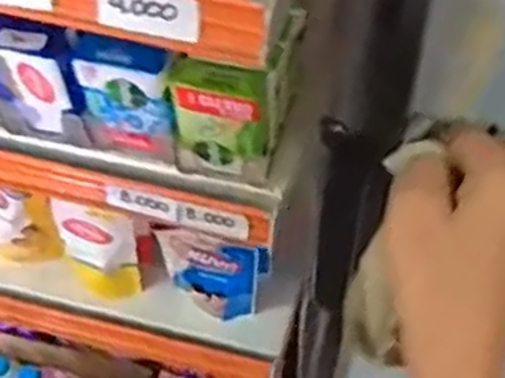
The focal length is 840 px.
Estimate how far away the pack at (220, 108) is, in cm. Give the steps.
Endpoints: (220, 64), (220, 172)
Real size ~ 6.9 cm
Size in the image = 172 - 64 = 108 px
Depth = focal length * real size / size in the image = 840 * 6.9 / 108 = 53.7 cm
